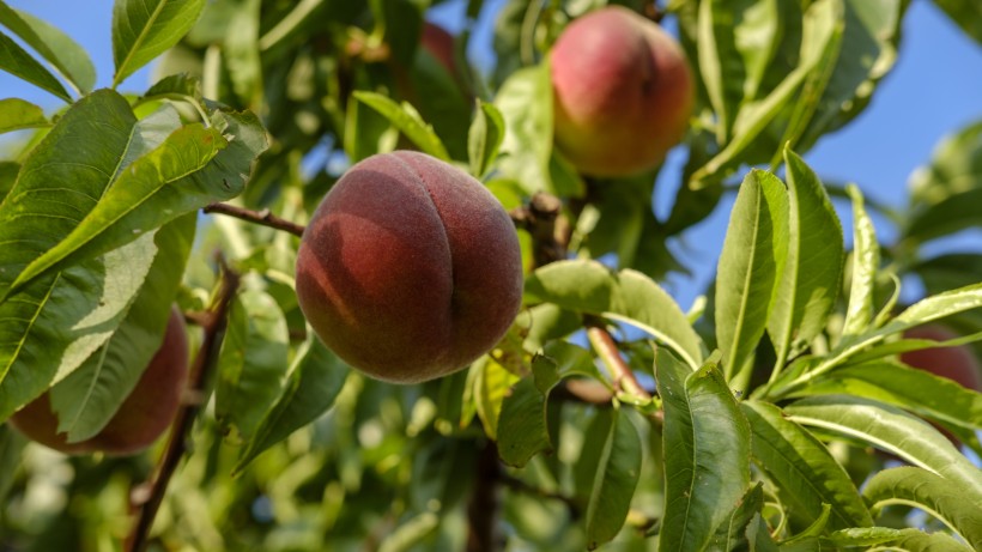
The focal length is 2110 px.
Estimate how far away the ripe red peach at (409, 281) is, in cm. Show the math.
Endpoints: (409, 150), (409, 384)
Physical size ~ 6.7 cm
Size in the image = 384 - 150 = 234 px
Depth = focal length * physical size / size in the image = 2110 * 6.7 / 234 = 60.4 cm
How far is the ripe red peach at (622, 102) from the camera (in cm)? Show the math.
Endpoints: (620, 6), (620, 177)
Physical size ~ 6.5 cm
Size in the image = 177 - 6 = 171 px
Depth = focal length * physical size / size in the image = 2110 * 6.5 / 171 = 80.2 cm
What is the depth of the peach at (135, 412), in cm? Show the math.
Endpoints: (19, 431), (184, 321)
Physical size ~ 6.5 cm
Size in the image = sqrt((184 - 19)**2 + (431 - 321)**2) = 198 px
Depth = focal length * physical size / size in the image = 2110 * 6.5 / 198 = 69.3 cm
